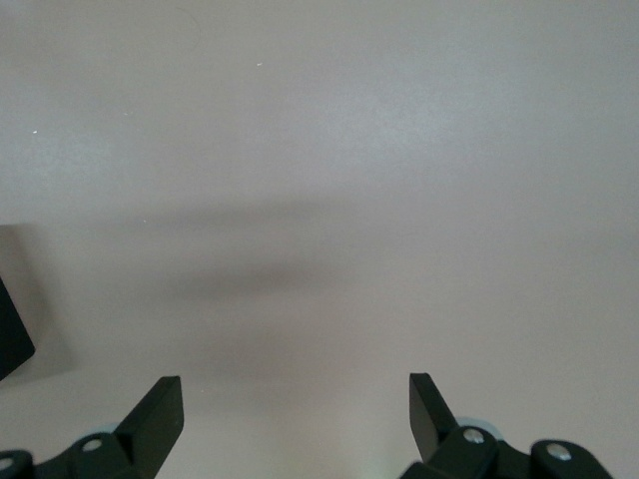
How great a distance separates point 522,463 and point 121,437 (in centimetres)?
11.3

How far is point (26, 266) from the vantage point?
23.55 inches

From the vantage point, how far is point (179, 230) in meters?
0.579

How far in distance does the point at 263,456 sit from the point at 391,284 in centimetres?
37.2

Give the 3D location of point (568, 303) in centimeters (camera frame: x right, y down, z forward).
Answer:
(37.2, 9.5, 57.9)

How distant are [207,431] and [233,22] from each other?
63.6 centimetres

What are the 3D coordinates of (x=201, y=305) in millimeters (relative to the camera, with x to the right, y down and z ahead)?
(-189, 101, 603)

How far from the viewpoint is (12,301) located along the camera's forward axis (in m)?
0.600

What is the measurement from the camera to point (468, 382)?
2.005 ft

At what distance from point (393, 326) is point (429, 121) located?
0.308 metres

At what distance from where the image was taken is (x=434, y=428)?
0.116 meters

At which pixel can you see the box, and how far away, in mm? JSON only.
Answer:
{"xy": [12, 330], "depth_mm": 590}

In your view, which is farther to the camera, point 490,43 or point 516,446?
point 516,446

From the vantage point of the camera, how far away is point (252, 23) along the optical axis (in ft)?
1.697

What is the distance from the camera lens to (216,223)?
57.5 cm

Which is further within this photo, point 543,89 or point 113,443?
point 543,89

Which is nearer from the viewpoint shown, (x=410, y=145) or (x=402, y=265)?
(x=410, y=145)

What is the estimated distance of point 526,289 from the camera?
1.893 feet
